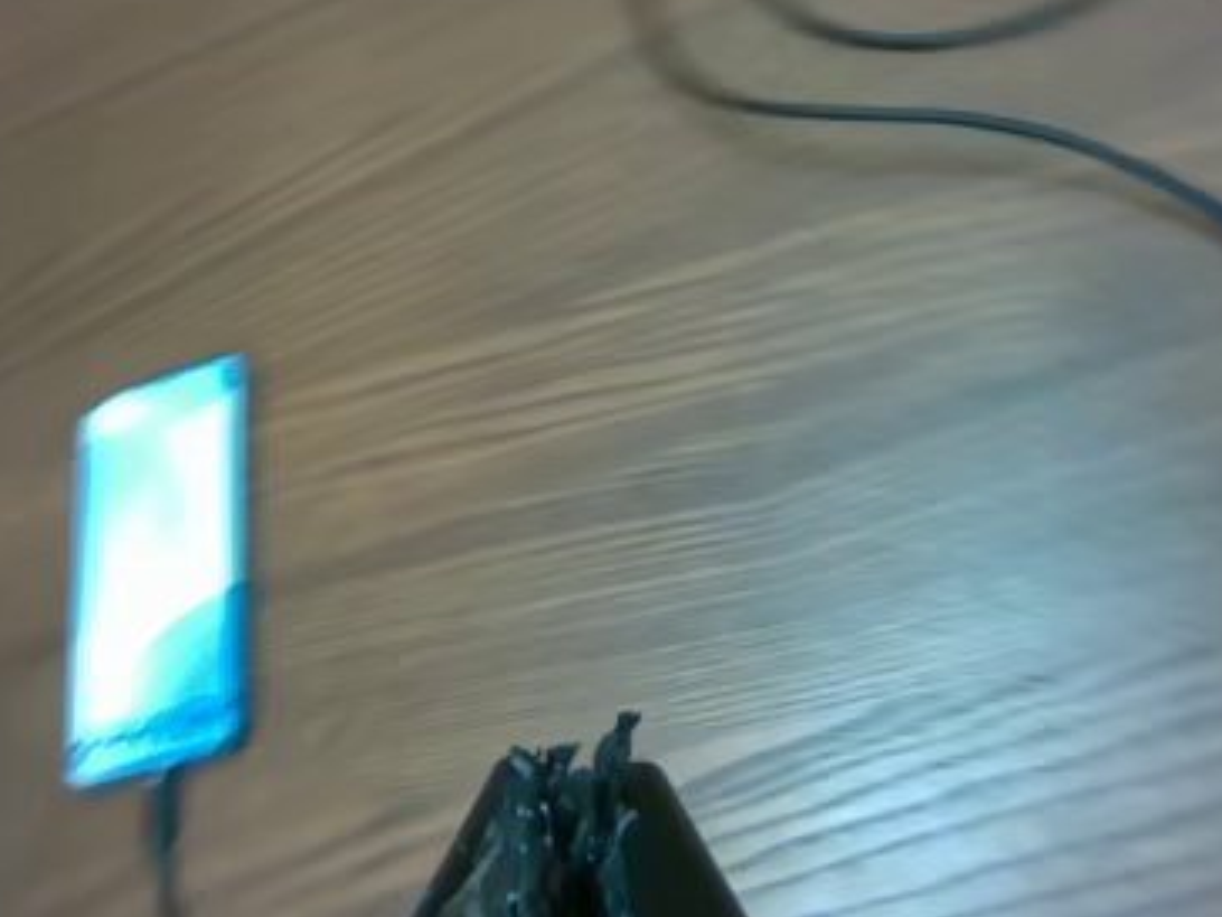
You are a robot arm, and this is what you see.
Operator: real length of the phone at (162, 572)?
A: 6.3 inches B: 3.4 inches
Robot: A: 6.3 inches
